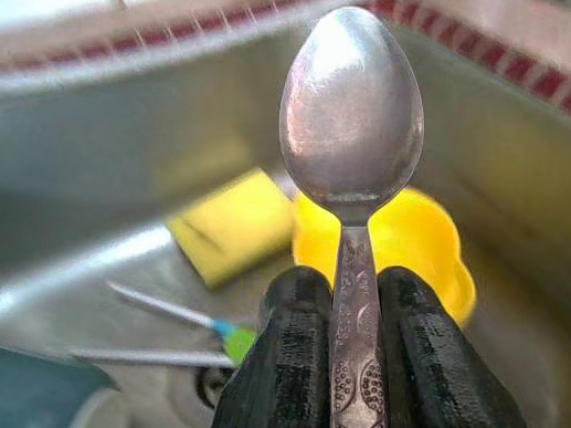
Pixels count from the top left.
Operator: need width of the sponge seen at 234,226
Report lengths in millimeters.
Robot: ~89 millimeters
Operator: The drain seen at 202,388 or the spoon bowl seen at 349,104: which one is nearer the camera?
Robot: The spoon bowl
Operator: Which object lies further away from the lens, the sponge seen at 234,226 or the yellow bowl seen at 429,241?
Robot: The sponge
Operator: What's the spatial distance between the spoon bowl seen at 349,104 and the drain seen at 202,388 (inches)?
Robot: ~9.2 inches
